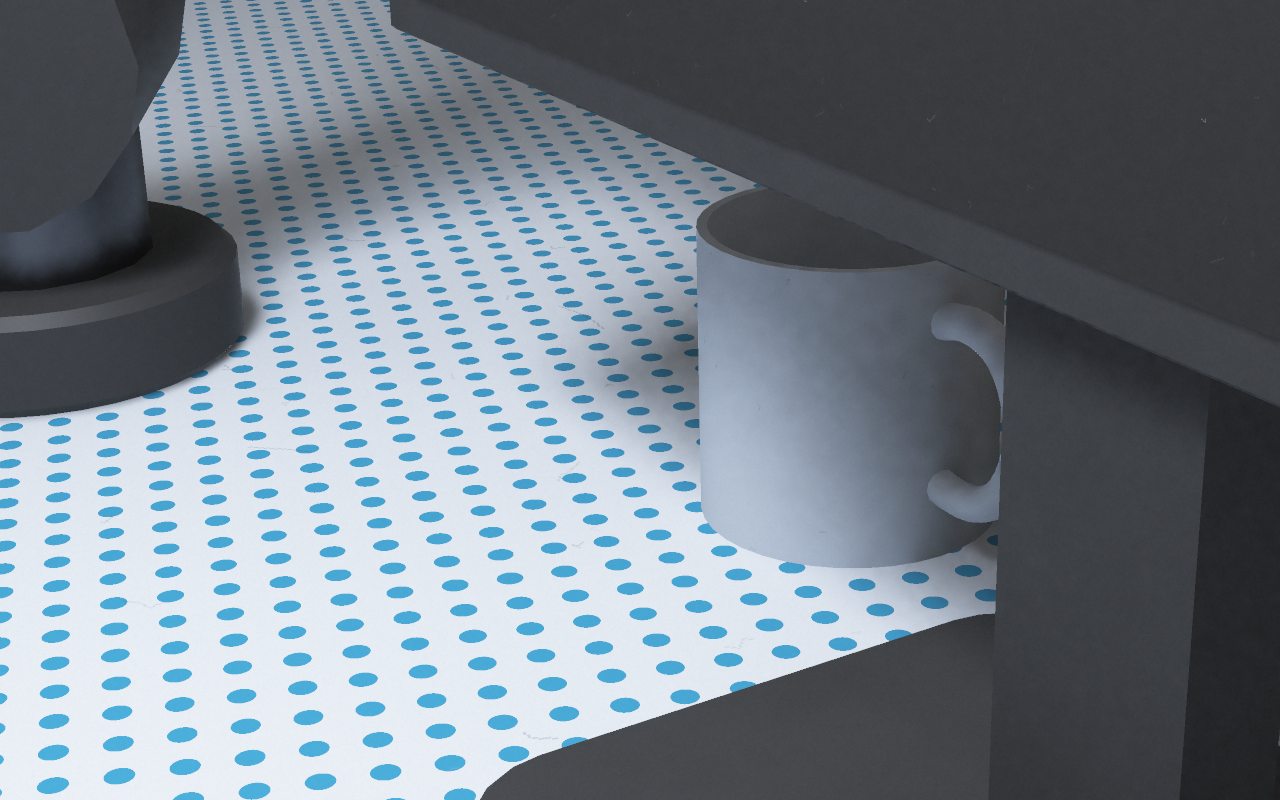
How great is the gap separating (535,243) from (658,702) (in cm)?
36.6

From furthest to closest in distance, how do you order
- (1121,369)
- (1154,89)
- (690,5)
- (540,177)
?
(540,177), (690,5), (1121,369), (1154,89)

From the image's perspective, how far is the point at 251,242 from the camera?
0.90 m

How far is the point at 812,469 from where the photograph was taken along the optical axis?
61.1 cm

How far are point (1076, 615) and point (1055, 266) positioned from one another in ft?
0.24

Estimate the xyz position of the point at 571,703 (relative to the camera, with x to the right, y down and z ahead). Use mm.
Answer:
(-17, 75, 556)

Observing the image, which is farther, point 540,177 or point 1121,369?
point 540,177

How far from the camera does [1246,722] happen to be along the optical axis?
0.42m

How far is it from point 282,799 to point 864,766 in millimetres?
134

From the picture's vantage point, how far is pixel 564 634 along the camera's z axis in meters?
0.59

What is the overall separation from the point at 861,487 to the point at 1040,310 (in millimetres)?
190

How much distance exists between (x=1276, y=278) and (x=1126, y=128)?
40 mm

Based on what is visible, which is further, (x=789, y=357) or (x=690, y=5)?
(x=789, y=357)

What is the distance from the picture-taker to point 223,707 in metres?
0.56

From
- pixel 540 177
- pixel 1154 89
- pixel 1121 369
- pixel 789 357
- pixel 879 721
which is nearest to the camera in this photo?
pixel 1154 89

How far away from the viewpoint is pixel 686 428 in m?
0.71

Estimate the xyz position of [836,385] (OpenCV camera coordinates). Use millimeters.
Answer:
(52, -4, 600)

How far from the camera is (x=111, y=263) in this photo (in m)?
0.76

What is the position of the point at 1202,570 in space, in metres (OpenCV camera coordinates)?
(0.101, 0.031, 0.404)

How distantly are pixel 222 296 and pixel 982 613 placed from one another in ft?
1.01

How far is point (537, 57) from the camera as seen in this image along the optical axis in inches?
22.13

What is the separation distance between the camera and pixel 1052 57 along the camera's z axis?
39.2 centimetres

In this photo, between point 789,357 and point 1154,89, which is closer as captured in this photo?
point 1154,89
